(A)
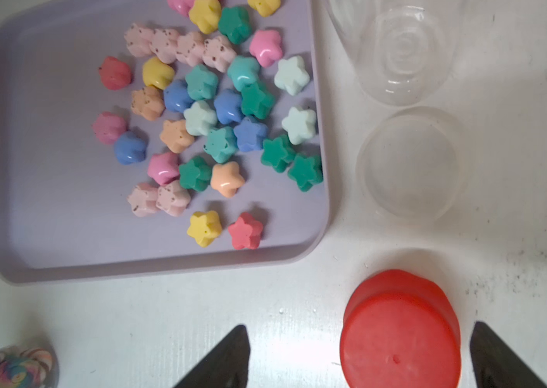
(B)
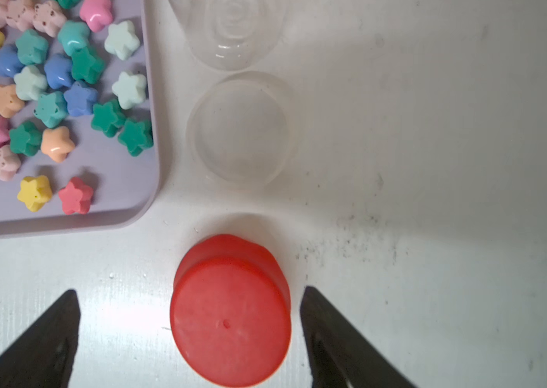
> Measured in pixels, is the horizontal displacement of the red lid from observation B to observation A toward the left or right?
right
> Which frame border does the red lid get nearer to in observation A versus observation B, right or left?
right
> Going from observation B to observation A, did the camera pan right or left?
left
